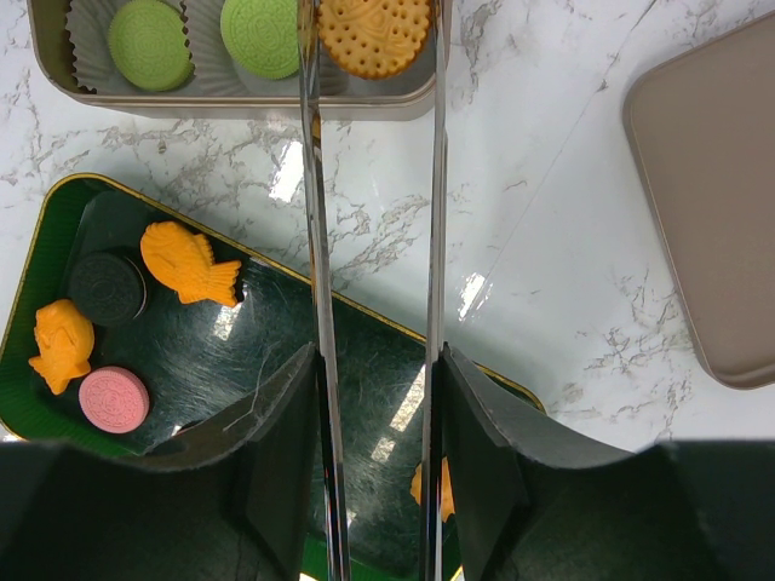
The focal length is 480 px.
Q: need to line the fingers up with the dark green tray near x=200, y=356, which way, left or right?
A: left
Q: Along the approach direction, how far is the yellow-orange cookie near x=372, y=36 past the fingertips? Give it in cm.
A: about 12.6 centimetres
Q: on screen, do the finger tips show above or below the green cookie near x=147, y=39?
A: below
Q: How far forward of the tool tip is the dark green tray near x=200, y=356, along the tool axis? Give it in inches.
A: about 3.1 inches
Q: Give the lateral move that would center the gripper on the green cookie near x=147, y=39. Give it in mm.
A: 121 millimetres to the left
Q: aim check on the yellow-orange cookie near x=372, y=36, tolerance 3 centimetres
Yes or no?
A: no
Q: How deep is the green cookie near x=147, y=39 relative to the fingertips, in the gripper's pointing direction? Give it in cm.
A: about 17.9 centimetres
